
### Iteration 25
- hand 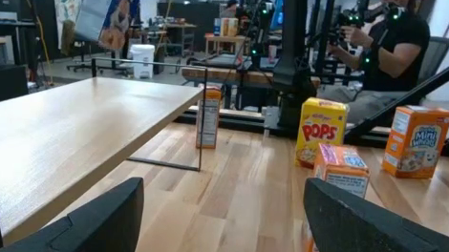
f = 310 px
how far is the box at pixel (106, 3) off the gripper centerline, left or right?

Should be 0.131 meters left.

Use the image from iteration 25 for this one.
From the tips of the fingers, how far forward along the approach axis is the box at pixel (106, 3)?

Approx. 0.335 meters.


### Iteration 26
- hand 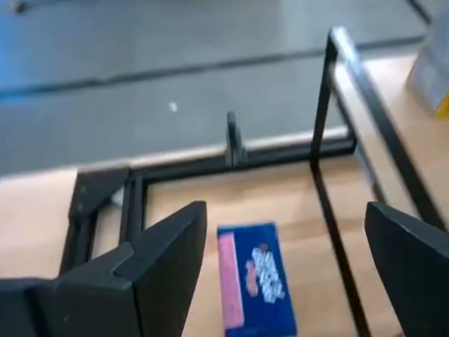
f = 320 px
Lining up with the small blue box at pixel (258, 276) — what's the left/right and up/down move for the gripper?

0.012 meters left and 0.079 meters down in the gripper frame.

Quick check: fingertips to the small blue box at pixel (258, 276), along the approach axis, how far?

Roughly 0.065 meters.

